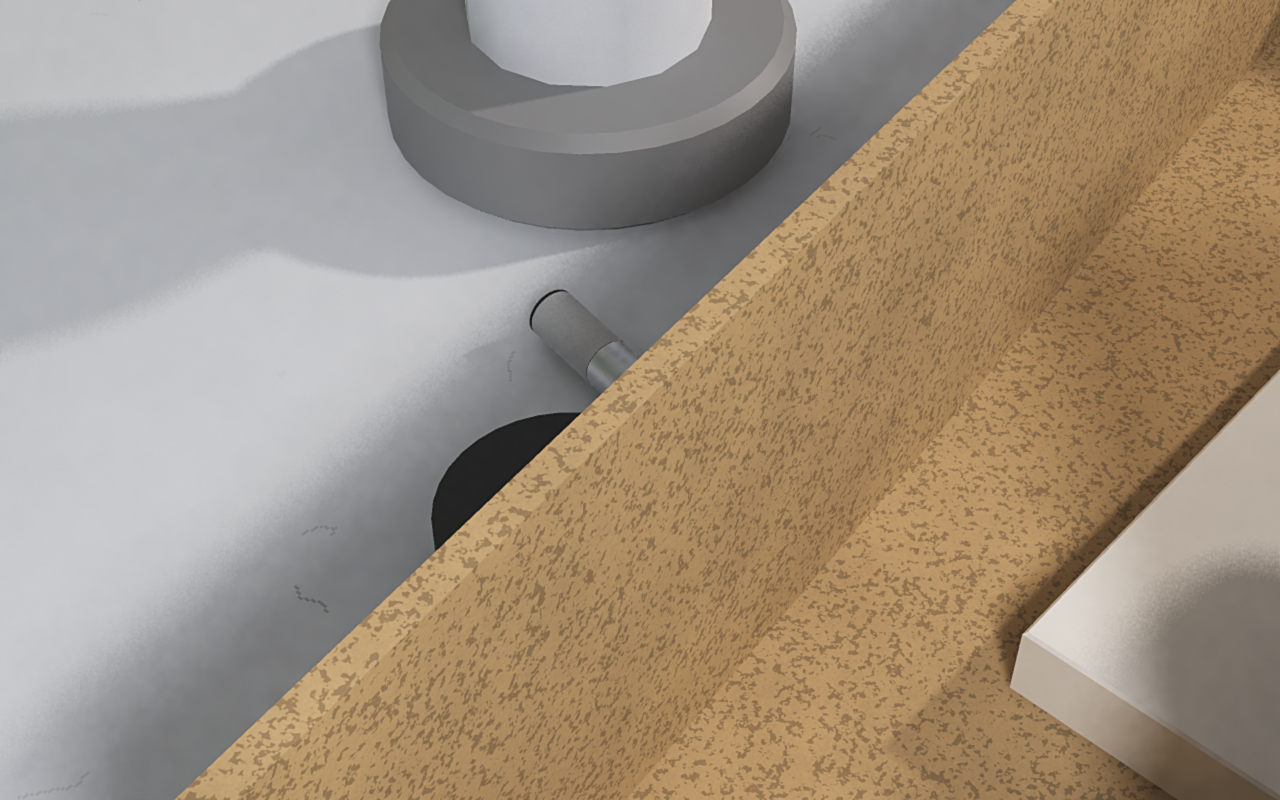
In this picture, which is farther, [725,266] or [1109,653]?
[725,266]

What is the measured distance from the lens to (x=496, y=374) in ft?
1.63

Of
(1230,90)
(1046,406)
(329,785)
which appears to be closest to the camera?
(329,785)

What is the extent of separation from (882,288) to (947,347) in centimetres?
6.2

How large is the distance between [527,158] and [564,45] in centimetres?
3.4

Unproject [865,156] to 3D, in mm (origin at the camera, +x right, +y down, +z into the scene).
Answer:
(45, -49, 369)

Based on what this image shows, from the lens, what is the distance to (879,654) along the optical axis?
0.43 m

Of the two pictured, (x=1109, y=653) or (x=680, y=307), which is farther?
(x=680, y=307)

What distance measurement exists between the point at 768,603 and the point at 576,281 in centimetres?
13.7

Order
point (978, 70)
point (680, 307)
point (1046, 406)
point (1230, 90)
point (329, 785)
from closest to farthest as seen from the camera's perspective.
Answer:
point (329, 785) < point (978, 70) < point (1046, 406) < point (680, 307) < point (1230, 90)

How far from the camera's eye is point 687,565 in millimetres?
370

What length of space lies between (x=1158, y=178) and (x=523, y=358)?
20.1 centimetres

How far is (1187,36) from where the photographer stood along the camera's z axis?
0.51m

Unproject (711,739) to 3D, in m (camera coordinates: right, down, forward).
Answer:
(0.016, 0.075, 0.410)

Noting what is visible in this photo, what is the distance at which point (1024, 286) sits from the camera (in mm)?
484

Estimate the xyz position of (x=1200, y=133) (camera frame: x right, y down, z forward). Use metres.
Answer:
(0.172, -0.082, 0.567)

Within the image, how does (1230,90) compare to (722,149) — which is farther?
(1230,90)

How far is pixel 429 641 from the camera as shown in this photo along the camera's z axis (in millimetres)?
292

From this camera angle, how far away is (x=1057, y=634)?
0.41 meters

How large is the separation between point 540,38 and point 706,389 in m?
0.21

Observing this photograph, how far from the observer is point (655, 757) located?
0.40 metres

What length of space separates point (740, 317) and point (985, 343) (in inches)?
6.12

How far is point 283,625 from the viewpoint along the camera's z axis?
1.432 feet
